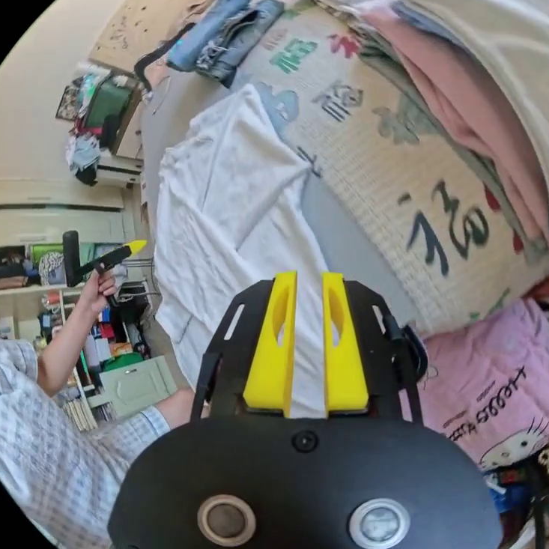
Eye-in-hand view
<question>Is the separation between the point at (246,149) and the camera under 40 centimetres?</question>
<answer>Yes</answer>
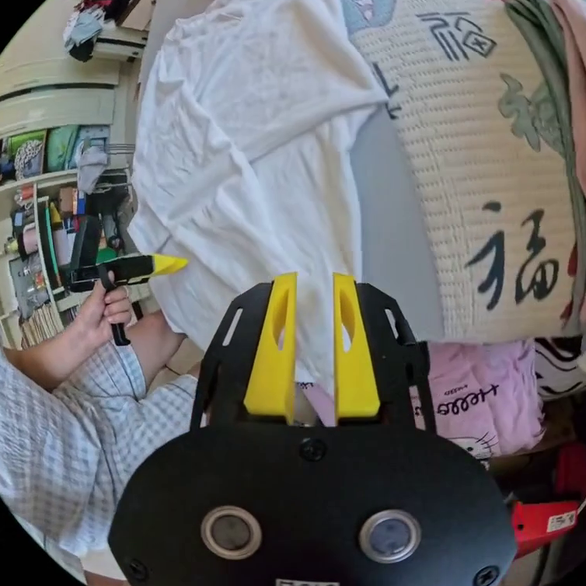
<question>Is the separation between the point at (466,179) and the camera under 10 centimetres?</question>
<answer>No</answer>
